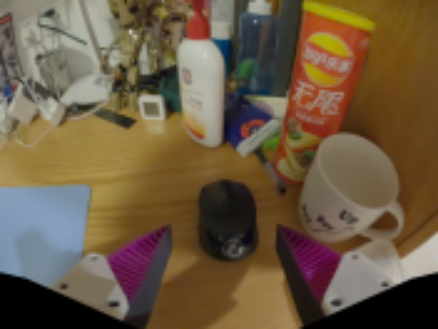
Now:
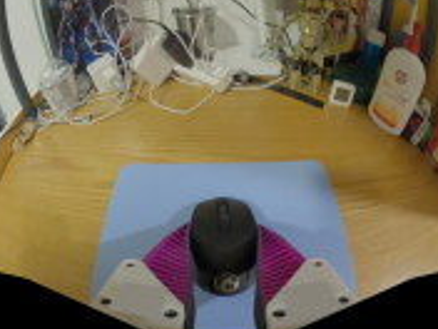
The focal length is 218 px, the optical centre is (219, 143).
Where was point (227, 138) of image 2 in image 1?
[42, 166]
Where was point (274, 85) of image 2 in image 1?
[98, 110]
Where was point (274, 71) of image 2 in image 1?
[104, 95]
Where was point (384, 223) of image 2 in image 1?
hidden
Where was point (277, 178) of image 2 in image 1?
[54, 199]
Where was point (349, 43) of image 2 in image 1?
hidden
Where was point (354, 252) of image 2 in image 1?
hidden
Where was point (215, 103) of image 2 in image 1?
[50, 135]
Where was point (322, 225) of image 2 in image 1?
[67, 242]
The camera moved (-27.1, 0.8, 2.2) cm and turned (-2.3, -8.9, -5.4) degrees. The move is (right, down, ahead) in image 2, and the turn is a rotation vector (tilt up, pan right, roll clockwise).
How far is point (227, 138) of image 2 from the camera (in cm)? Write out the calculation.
Same point in image 1: (42, 166)
Lens distortion: too large to triangulate
Depth ≈ 30.2 cm
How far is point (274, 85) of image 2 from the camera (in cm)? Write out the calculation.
Same point in image 1: (98, 110)
Lens distortion: too large to triangulate
Depth ≈ 38.9 cm
